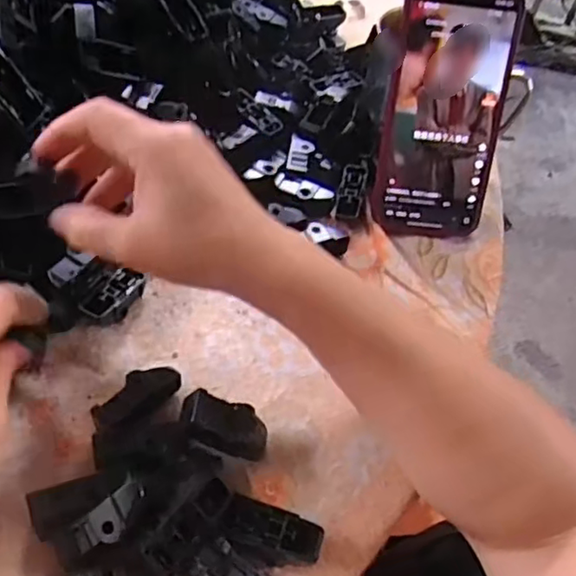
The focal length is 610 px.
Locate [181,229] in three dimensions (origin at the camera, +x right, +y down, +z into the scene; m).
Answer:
(-0.047, -0.025, 0.267)

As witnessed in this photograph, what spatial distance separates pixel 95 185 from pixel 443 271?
234 mm

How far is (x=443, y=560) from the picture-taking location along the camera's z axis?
36.3 cm

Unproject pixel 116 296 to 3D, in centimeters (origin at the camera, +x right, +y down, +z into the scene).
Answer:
(-10.1, 0.5, 35.0)

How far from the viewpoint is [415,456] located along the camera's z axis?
30.6 cm

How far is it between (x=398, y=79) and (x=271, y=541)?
29.6 centimetres

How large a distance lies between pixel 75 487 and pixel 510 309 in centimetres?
114.6

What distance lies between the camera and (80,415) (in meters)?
0.321

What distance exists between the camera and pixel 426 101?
410 mm

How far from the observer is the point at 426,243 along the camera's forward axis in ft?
1.420

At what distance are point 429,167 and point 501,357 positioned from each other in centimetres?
91.6

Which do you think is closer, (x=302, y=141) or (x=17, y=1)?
(x=17, y=1)

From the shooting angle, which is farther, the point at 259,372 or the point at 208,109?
the point at 208,109

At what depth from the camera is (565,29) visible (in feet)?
5.033

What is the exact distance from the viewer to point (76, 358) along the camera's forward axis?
34.2cm

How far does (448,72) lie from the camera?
40.2 centimetres

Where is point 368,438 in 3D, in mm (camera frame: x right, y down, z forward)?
(44, 82, 332)

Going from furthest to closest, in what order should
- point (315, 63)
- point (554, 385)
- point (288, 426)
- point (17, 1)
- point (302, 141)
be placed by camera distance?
1. point (554, 385)
2. point (315, 63)
3. point (302, 141)
4. point (17, 1)
5. point (288, 426)

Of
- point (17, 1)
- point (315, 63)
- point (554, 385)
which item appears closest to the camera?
point (17, 1)

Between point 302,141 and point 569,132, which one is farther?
point 569,132

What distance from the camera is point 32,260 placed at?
0.346 meters

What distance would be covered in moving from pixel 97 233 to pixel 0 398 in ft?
0.291
